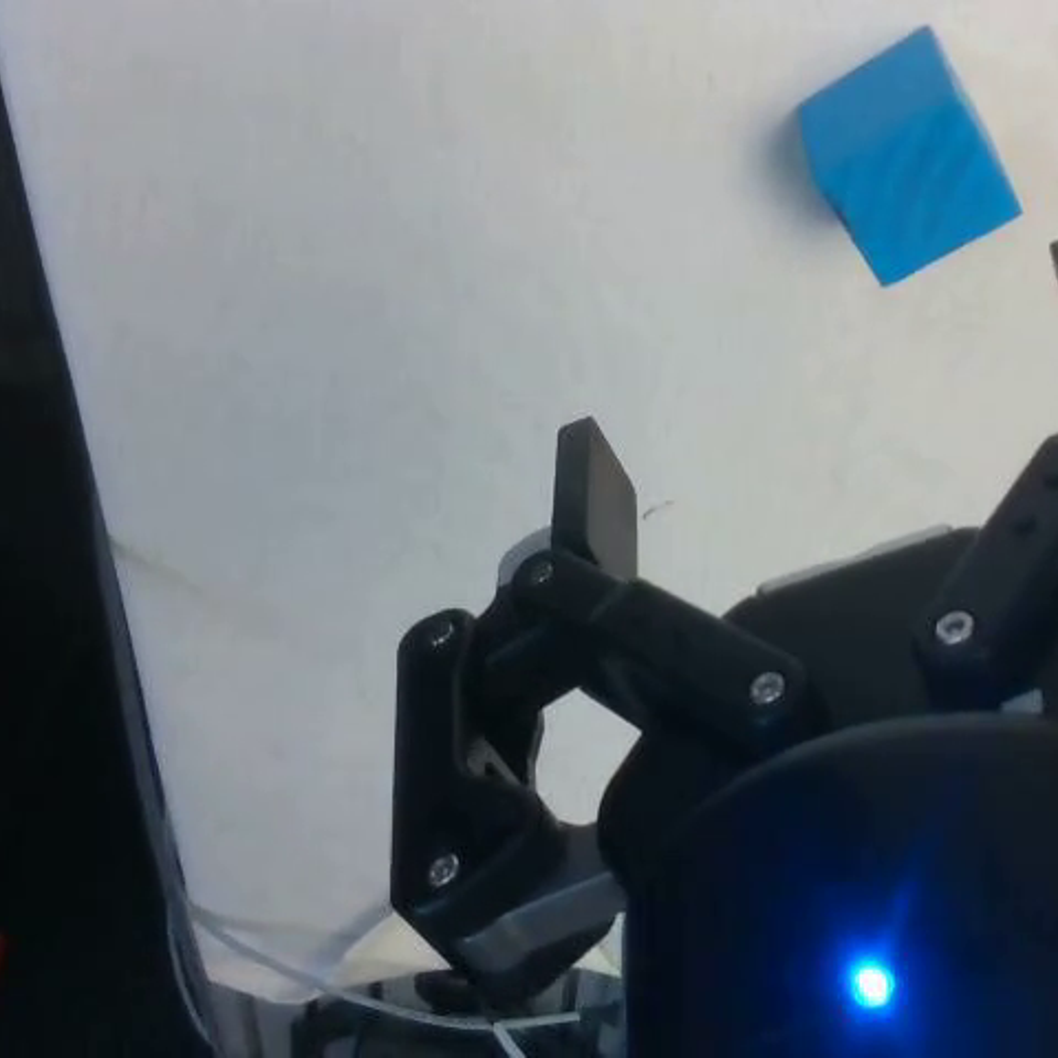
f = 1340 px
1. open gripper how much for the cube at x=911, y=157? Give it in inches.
approx. 2.0 inches
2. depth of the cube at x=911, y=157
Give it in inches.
approx. 16.1 inches
